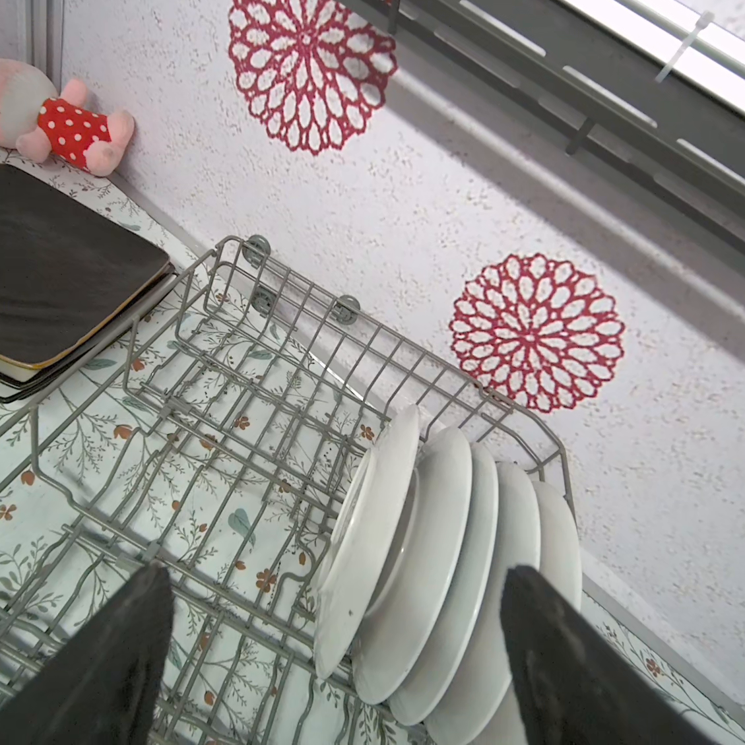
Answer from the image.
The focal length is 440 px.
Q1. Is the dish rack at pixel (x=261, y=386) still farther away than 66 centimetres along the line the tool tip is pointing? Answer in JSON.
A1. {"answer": false}

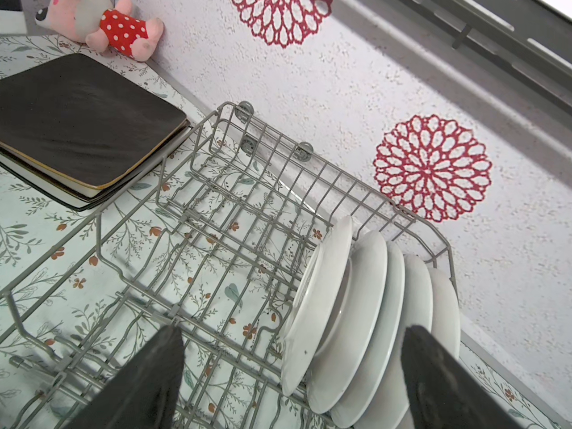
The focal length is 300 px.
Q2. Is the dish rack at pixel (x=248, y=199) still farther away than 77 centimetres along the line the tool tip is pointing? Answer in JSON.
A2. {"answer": false}

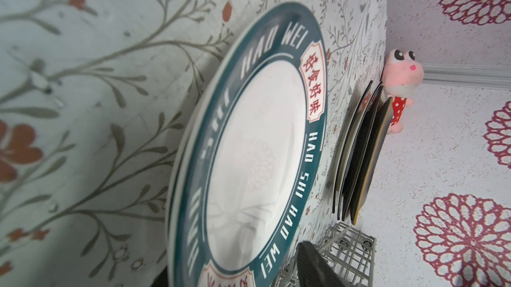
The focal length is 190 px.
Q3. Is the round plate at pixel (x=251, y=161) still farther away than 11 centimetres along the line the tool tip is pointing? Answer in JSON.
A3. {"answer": false}

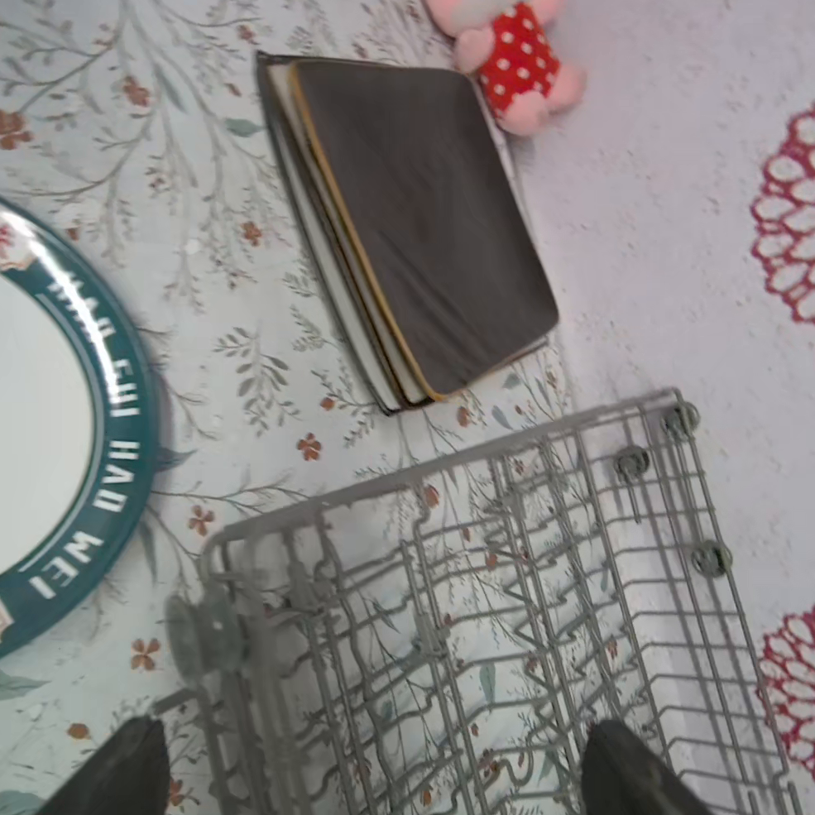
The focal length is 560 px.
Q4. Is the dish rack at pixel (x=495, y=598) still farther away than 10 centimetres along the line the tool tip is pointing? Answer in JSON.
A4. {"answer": true}

